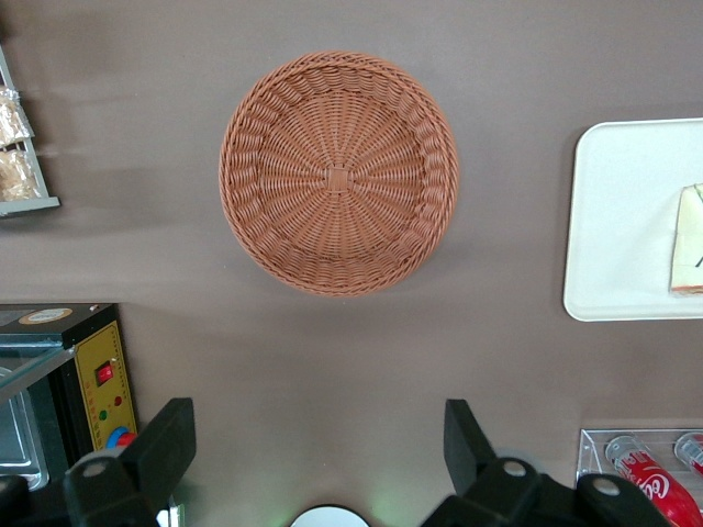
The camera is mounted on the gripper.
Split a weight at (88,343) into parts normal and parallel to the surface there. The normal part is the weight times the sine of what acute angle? approx. 3°
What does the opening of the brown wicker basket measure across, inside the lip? approx. 27.4 centimetres
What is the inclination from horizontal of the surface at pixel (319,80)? approx. 51°
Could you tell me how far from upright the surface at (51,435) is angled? approx. 79°
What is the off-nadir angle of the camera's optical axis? approx. 15°
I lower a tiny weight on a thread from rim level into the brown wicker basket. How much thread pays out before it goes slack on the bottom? approx. 4.3 centimetres
